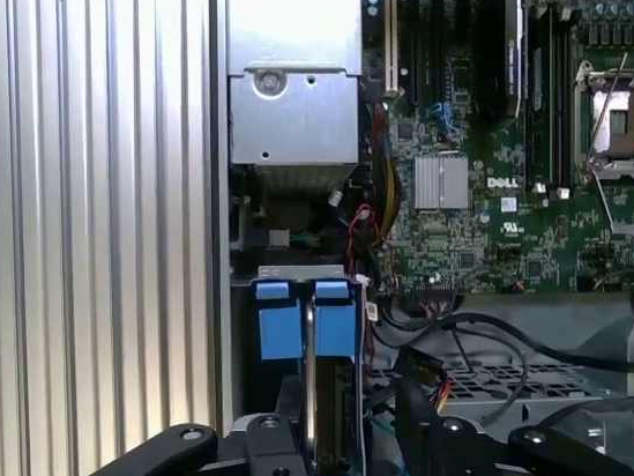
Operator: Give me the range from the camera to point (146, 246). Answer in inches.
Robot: Depth: 15.1 inches.
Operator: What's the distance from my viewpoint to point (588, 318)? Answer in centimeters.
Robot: That's 39.2 centimeters.
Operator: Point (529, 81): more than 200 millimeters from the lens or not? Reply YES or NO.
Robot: YES.
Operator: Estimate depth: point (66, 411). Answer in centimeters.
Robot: Looks like 38.0 centimeters.
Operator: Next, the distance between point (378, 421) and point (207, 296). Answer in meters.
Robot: My estimate is 0.182 meters.
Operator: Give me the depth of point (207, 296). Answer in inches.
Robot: It's 15.2 inches away.
